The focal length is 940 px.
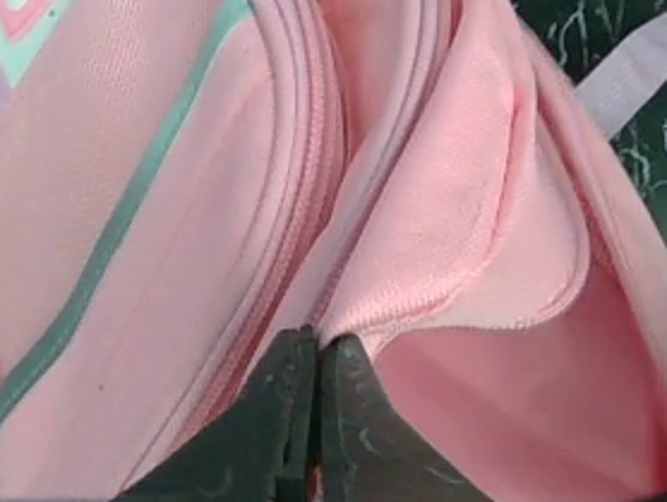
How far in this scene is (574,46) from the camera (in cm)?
43.7

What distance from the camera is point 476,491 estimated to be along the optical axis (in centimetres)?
8.6

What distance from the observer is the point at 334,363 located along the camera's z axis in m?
0.125

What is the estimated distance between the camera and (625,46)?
1.426ft

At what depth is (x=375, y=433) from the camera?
0.330ft

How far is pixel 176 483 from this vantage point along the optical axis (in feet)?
0.283

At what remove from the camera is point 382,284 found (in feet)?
0.435

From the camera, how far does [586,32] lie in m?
0.438

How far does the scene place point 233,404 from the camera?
4.30 inches
